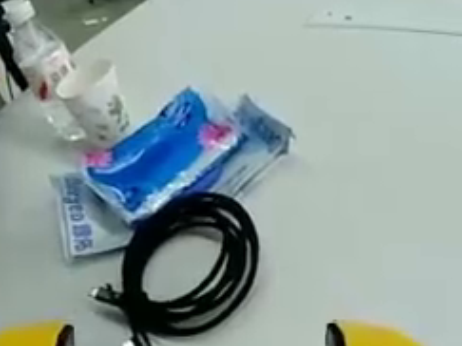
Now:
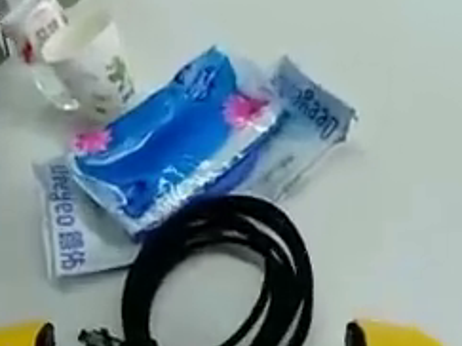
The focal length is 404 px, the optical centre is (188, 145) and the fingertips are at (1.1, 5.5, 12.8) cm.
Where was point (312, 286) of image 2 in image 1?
[258, 246]
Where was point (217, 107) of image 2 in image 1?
[193, 133]
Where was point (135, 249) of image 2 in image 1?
[130, 234]
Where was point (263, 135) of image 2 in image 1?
[226, 152]
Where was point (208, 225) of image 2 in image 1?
[184, 214]
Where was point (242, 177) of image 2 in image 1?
[211, 183]
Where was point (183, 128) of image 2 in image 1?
[167, 148]
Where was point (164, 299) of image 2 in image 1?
[152, 267]
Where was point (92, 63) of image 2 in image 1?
[96, 100]
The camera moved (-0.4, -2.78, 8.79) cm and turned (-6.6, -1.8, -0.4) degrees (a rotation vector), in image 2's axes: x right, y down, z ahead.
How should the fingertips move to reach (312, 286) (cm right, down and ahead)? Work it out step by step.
Same point in image 1: (258, 246)
Lens distortion: too large to triangulate
Depth: about 17.2 cm
Right of the camera: about 5.7 cm
Down from the camera: about 6.5 cm
From the fingertips = (right, down, depth) - fingertips = (5.7, 6.5, 17.2) - (1.1, 5.5, 12.8) = (4.6, 1.0, 4.4) cm
Would the fingertips close on that exact spot? no
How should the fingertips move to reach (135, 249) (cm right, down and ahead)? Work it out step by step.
Same point in image 1: (130, 234)
Lens distortion: small
Without the rotation = (130, 234) rotated by (6.6, 1.8, 0.4) degrees = (143, 186)
Shift in y = 186 - 249 = -63 px
Pixels from centre = 186 - 145 = 41 px
Depth = (focal length * move down - pixels from centre * move ahead) / shift = (404 * (-2.78) - 41 * 8.79) / (-63) = (-1123.12 - 360.39) / (-63) = -1483.51 / (-63) = 23.5 cm
Right of the camera: about -3.2 cm
Down from the camera: about 6.2 cm
From the fingertips = (right, down, depth) - fingertips = (-3.2, 6.2, 23.5) - (1.1, 5.5, 12.8) = (-4.3, 0.7, 10.7) cm
Would the fingertips close on that exact spot? no
